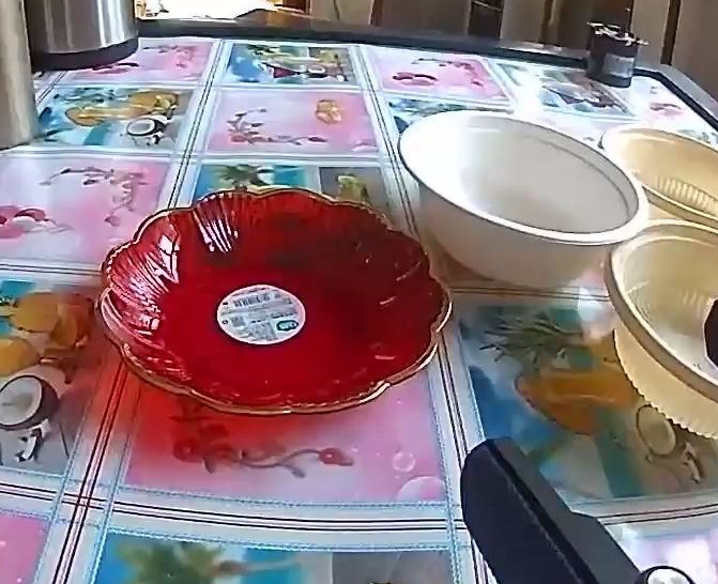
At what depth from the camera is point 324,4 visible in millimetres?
2308

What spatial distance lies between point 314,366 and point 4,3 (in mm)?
332

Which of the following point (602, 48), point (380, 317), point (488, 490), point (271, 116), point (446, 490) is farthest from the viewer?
point (602, 48)

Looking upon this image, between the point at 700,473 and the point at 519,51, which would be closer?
the point at 700,473

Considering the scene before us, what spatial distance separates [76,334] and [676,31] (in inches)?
72.95

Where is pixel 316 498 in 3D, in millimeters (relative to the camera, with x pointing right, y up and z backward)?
(-14, -79, -244)

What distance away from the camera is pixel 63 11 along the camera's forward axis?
0.549 m

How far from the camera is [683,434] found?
11.54 inches

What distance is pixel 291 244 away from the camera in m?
0.358

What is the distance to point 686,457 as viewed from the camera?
0.282 metres

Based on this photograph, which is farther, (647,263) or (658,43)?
(658,43)

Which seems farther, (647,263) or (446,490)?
(647,263)

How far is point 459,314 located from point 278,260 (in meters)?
0.101

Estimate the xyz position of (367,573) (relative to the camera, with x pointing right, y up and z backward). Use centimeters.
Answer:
(0.8, -9.9, -22.0)

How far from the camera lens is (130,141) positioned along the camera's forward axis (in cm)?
45.8

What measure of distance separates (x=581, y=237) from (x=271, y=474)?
181 mm

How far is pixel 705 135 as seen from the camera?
1.991 feet

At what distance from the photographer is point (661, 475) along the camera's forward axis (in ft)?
0.895

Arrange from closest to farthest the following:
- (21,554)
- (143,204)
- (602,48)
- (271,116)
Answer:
(21,554), (143,204), (271,116), (602,48)

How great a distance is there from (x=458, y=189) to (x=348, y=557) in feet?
0.831

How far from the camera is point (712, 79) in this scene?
60.13 inches

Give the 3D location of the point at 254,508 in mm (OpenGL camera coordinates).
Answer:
(-36, -81, -236)

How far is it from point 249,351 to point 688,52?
5.799 feet
